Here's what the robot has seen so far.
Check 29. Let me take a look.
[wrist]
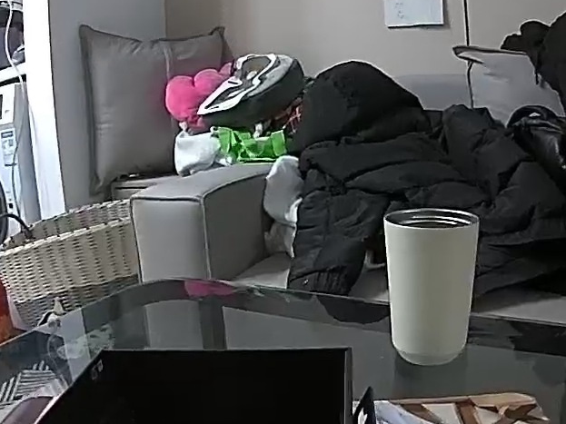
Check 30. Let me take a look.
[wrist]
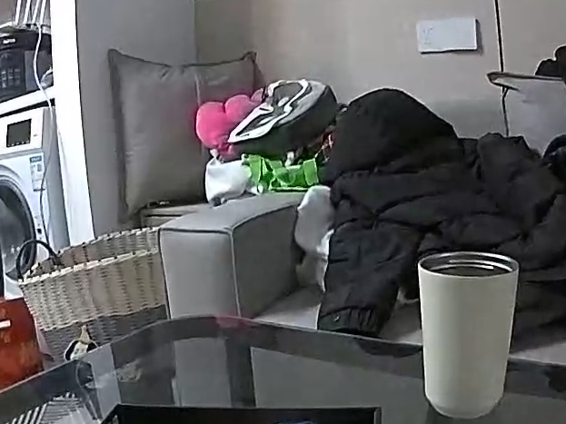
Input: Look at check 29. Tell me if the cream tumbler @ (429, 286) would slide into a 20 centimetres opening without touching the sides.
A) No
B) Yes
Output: B) Yes
